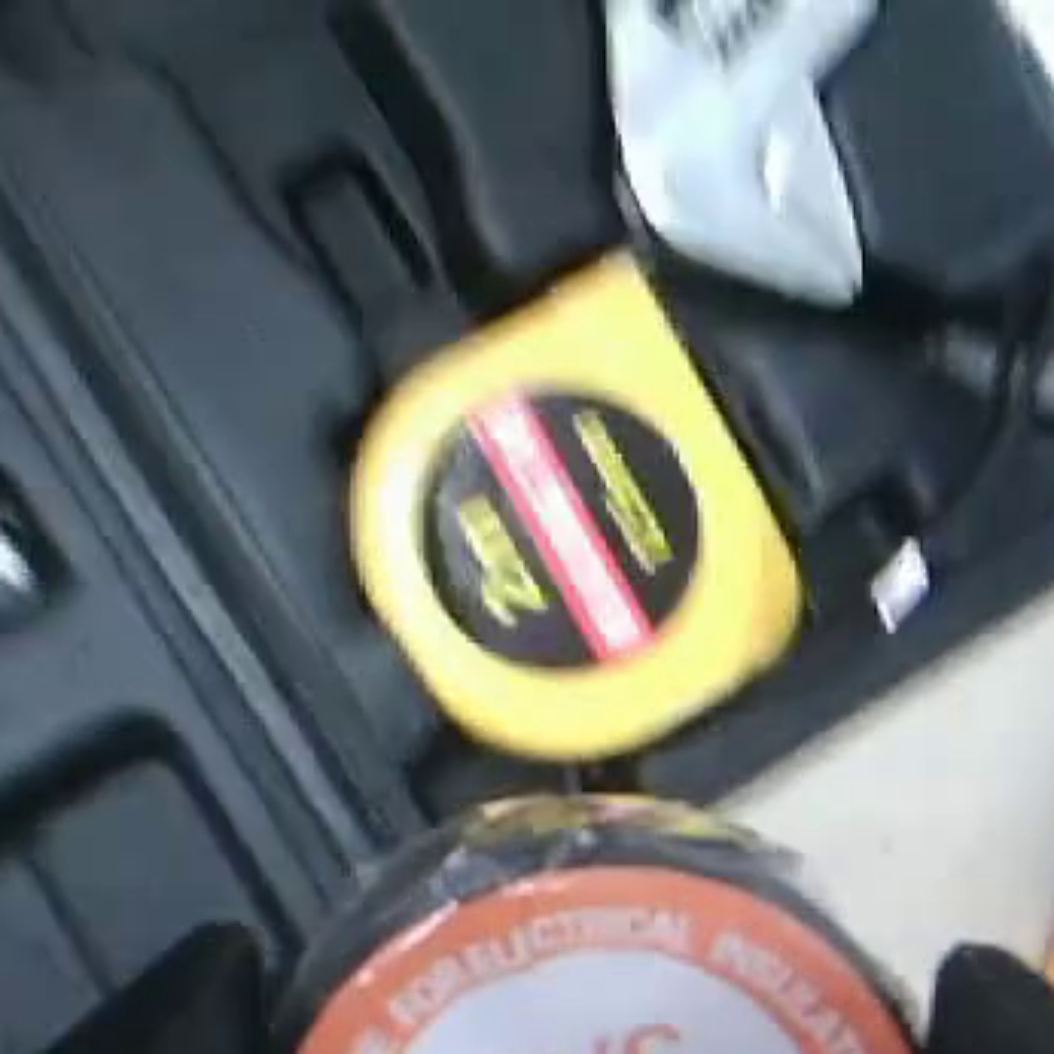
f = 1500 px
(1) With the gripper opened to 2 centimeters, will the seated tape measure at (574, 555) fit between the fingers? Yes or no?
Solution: no
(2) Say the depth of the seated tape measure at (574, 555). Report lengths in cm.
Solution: 20.9 centimeters
